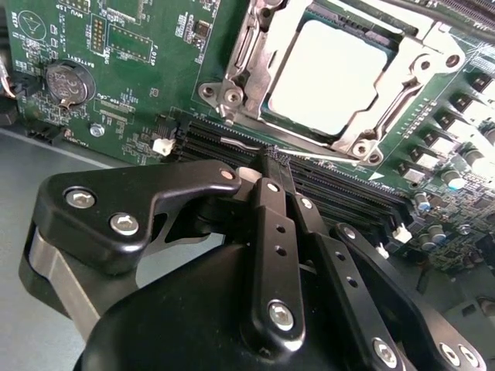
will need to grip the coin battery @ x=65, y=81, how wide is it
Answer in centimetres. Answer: 2.3
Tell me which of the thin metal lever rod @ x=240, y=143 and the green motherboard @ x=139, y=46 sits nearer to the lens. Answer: green motherboard
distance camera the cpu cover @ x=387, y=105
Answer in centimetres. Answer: 13.9
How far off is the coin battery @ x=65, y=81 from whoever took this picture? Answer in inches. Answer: 5.8
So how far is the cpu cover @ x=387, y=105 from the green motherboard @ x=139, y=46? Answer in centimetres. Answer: 11.7
